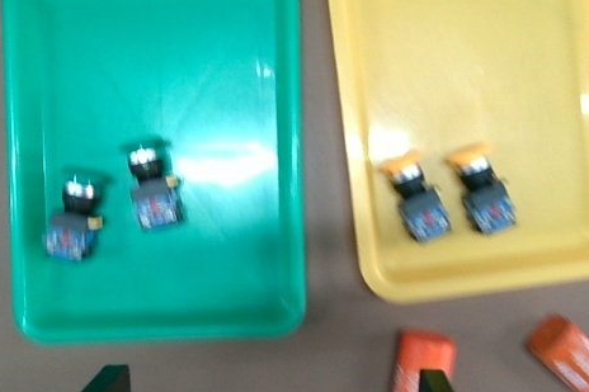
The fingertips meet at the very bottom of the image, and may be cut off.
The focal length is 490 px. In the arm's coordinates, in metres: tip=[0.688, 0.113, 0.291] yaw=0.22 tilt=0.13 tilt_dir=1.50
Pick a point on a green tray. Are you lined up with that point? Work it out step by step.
Green tray: pixel (172, 47)
Spot straight below the gripper: (285, 272)
Offset right in the picture: about -0.101 m
Offset up in the picture: about 0.205 m
Picture right, in the arm's axes = (cos(yaw), sin(yaw)) = (cos(0.22), sin(0.22)) = (0.976, 0.218)
Picture up, in the arm's axes = (-sin(yaw), cos(yaw)) = (-0.218, 0.976)
Move = offset right * picture right + offset up * picture up = -0.101 * (0.976, 0.218) + 0.205 * (-0.218, 0.976) = (-0.143, 0.178) m
New position = tip + move = (0.688, 0.113) + (-0.143, 0.178) = (0.545, 0.291) m
Length of the move = sqrt((-0.143)^2 + 0.178^2) = 0.228 m
Lined up (within 0.02 m)? 0.228 >= 0.02, so no
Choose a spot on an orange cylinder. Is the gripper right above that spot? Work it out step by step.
Orange cylinder: pixel (560, 345)
Spot straight below the gripper: (285, 272)
Offset right in the picture: about 0.244 m
Offset up in the picture: about -0.067 m
Picture right, in the arm's axes = (cos(yaw), sin(yaw)) = (cos(0.22), sin(0.22)) = (0.976, 0.218)
Picture up, in the arm's axes = (-sin(yaw), cos(yaw)) = (-0.218, 0.976)
Move = offset right * picture right + offset up * picture up = 0.244 * (0.976, 0.218) + (-0.067) * (-0.218, 0.976) = (0.253, -0.012) m
New position = tip + move = (0.688, 0.113) + (0.253, -0.012) = (0.941, 0.101) m
Length of the move = sqrt(0.253^2 + (-0.012)^2) = 0.253 m
Lined up (within 0.02 m)? 0.253 >= 0.02, so no
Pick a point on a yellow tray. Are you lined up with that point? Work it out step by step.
Yellow tray: pixel (479, 22)
Spot straight below the gripper: (285, 272)
Offset right in the picture: about 0.183 m
Offset up in the picture: about 0.230 m
Picture right, in the arm's axes = (cos(yaw), sin(yaw)) = (cos(0.22), sin(0.22)) = (0.976, 0.218)
Picture up, in the arm's axes = (-sin(yaw), cos(yaw)) = (-0.218, 0.976)
Move = offset right * picture right + offset up * picture up = 0.183 * (0.976, 0.218) + 0.230 * (-0.218, 0.976) = (0.128, 0.264) m
New position = tip + move = (0.688, 0.113) + (0.128, 0.264) = (0.816, 0.377) m
Length of the move = sqrt(0.128^2 + 0.264^2) = 0.293 m
Lined up (within 0.02 m)? 0.293 >= 0.02, so no
